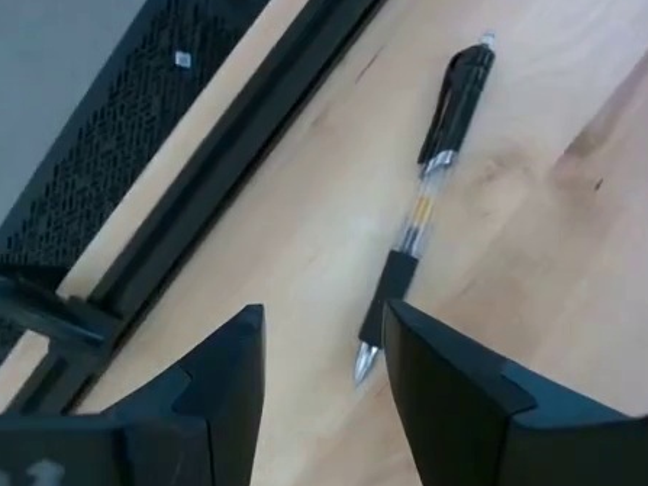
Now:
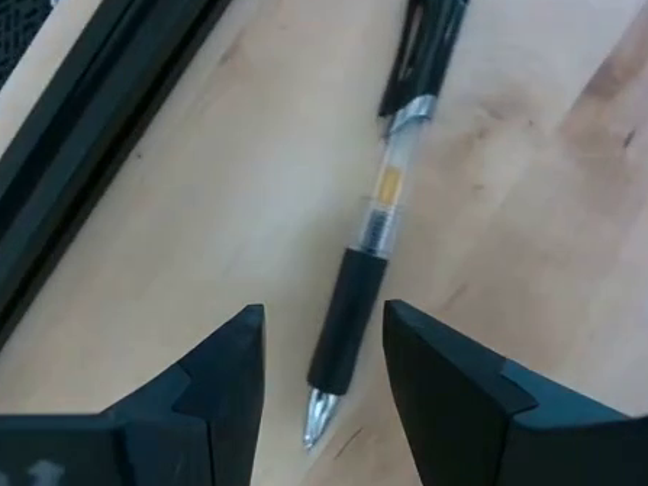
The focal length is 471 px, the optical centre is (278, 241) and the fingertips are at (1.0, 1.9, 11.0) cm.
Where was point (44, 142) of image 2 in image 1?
[197, 176]
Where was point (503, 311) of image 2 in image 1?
[500, 302]
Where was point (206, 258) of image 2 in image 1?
[295, 252]
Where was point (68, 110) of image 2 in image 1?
[214, 156]
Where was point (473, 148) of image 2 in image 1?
[483, 187]
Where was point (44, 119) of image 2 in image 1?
[197, 164]
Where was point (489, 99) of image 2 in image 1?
[496, 154]
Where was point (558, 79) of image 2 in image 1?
[547, 141]
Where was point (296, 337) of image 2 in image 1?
[353, 308]
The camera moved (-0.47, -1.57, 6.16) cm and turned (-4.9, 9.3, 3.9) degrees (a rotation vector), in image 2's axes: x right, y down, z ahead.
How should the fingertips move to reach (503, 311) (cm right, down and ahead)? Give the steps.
In image 1: (500, 302)
Lens distortion: small
Corrected for the turn = (500, 302) rotated by (4.9, -9.3, -3.9) degrees = (414, 247)
Shift in x = 414 - 503 = -89 px
Pixels from centre = 414 - 278 = 136 px
Depth = (focal length · move right - pixels from centre · move ahead) / shift = (471 · (-0.47) - 136 · 6.16) / (-89) = (-221.37 - 837.76) / (-89) = -1059.13 / (-89) = 11.9 cm
Right of the camera = (x - centre x) · depth / focal length = (503 - 278) · 11.9 / 471 = 5.7 cm
Down from the camera = (y - centre y) · depth / focal length = (311 - 241) · 11.9 / 471 = 1.8 cm
From the fingertips = (right, down, depth) - fingertips = (5.7, 1.8, 11.9) - (1.0, 1.9, 11.0) = (4.7, -0.1, 0.9) cm
Would closing now pinch that exact spot? maybe
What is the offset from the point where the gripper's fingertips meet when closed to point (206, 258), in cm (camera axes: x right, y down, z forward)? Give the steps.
In image 1: (295, 252)
Lens distortion: small
Corrected for the turn = (295, 252) rotated by (4.9, -9.3, -3.9) degrees = (218, 213)
Shift in y = 213 - 258 = -45 px
Pixels from centre = 213 - 241 = -28 px
Depth = (focal length · move down - pixels from centre · move ahead) / shift = (471 · (-1.57) - (-28) · 6.16) / (-45) = (-739.47 - (-172.48)) / (-45) = -566.99 / (-45) = 12.6 cm
Right of the camera = (x - centre x) · depth / focal length = (206 - 278) · 12.6 / 471 = -1.9 cm
Down from the camera = (y - centre y) · depth / focal length = (258 - 241) · 12.6 / 471 = 0.5 cm
From the fingertips = (right, down, depth) - fingertips = (-1.9, 0.5, 12.6) - (1.0, 1.9, 11.0) = (-2.9, -1.4, 1.6) cm
Would closing now pinch that exact spot? no
